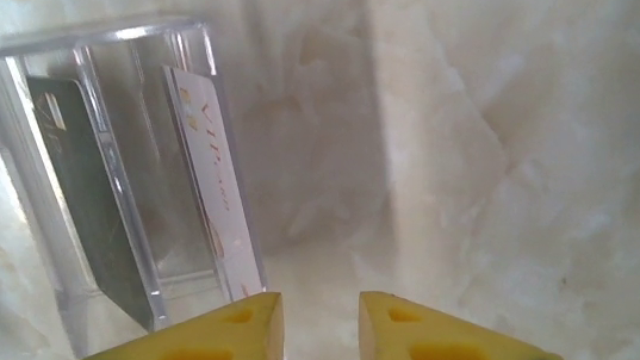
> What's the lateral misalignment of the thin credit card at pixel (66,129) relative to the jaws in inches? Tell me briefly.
3 inches left.
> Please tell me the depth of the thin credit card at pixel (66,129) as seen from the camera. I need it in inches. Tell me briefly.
6 inches.
